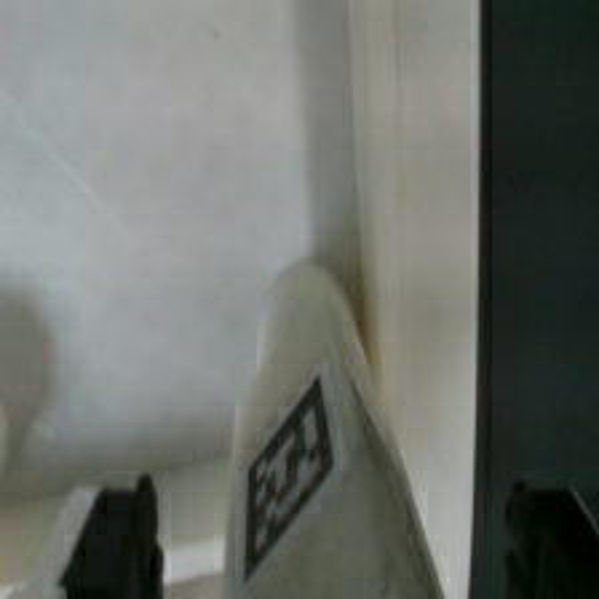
From where the picture was taken, point 520,458 is about one hundred fifty-eight millimetres away.
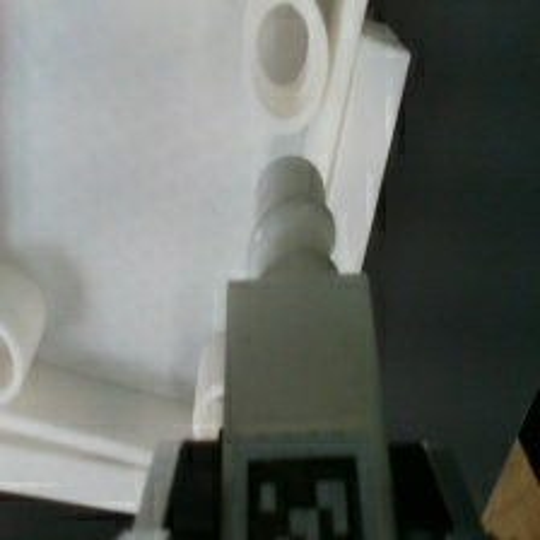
From where the picture was taken, point 464,326 is about two hundred twenty-nine millimetres away.
